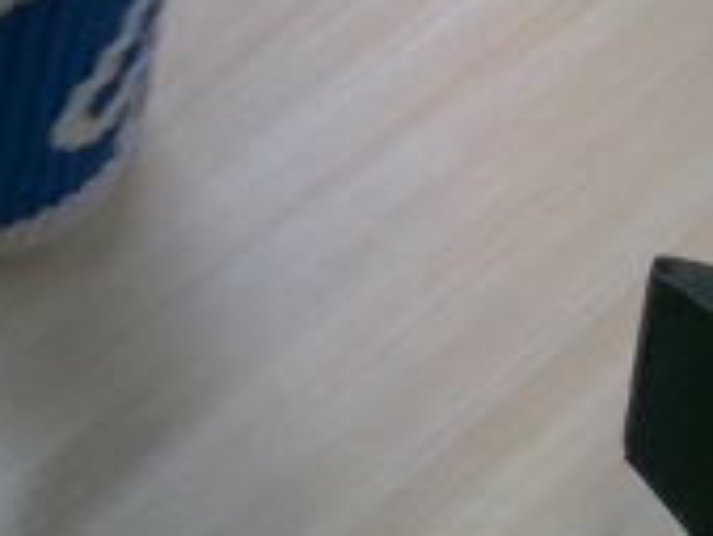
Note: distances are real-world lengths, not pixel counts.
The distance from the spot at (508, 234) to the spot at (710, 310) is 0.09 metres.
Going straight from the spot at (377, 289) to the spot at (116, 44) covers 0.07 metres.
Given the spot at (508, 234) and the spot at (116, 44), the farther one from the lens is the spot at (508, 234).
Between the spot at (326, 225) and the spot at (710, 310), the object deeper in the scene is the spot at (326, 225).
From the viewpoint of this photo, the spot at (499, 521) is 0.14 metres away.
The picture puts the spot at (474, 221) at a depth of 0.16 metres.
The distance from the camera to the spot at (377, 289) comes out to 0.16 metres.
